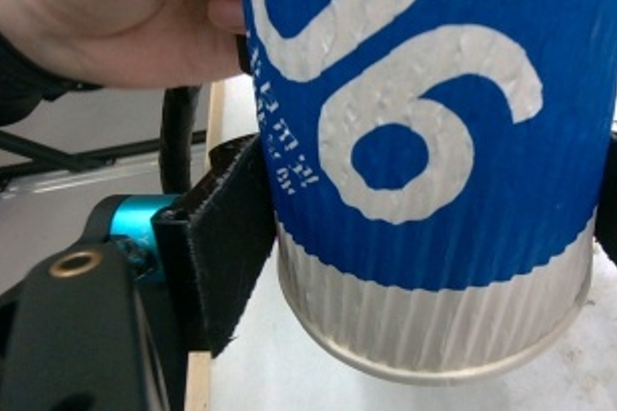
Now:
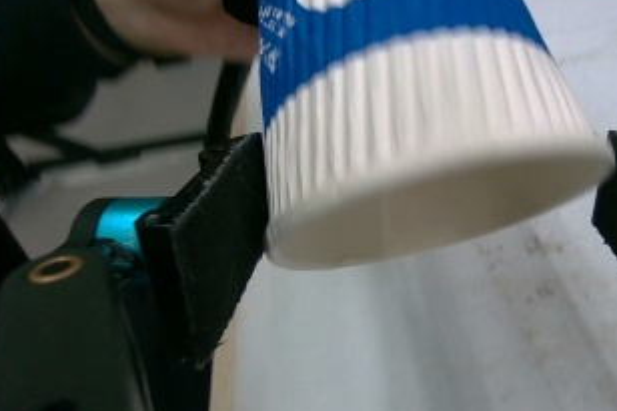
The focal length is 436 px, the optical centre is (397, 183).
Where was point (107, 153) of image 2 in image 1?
[79, 158]
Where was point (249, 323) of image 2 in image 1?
[231, 349]
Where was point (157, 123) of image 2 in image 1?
[133, 124]
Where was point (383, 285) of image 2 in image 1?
hidden
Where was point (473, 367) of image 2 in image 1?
[509, 398]
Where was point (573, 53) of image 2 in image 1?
hidden
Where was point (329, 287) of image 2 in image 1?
hidden
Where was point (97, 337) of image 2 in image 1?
on the gripper
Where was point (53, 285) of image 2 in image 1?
on the gripper
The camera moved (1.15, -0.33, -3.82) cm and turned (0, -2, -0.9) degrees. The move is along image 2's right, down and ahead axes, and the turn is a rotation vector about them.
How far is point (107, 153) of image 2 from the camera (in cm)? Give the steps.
In image 1: (79, 158)
Lens distortion: small
With the camera's turn undone = (79, 158) rotated by (0, 2, 0.9) degrees = (102, 154)
Disparity in x = 102 − 107 = -5 px, too small to triangulate
Depth ≈ 164.6 cm
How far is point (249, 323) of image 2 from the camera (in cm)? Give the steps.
In image 1: (231, 349)
Lens distortion: small
With the camera's turn undone = (231, 349) rotated by (0, 2, 0.9) degrees = (246, 344)
Disparity in y = 344 − 323 = 21 px
Pixels from centre = 344 − 183 = 161 px
Depth = (focal length × move down − pixels from centre × move ahead) ÷ disparity = (436 × (-0.33) − 161 × (-3.82)) ÷ 21 = (-143.88 − (-615.02)) ÷ 21 = 471.14 ÷ 21 = 22.4 cm
